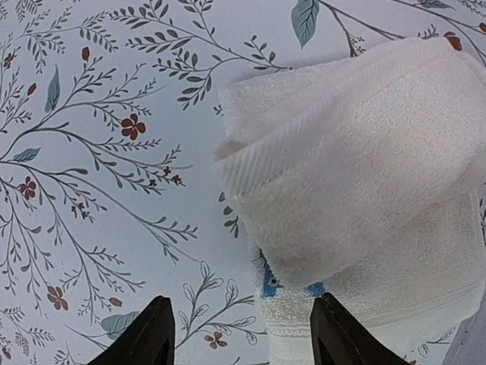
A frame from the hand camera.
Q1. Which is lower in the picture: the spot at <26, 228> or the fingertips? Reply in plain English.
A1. In the picture, the fingertips appear lower than the spot at <26, 228>.

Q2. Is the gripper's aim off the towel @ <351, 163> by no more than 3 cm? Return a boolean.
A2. false

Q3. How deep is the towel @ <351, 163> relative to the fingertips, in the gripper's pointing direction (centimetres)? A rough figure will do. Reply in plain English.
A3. Looking down the gripper's axis, the fingertips are behind the towel @ <351, 163> by 2 cm.

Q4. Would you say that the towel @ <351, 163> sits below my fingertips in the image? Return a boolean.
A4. False.

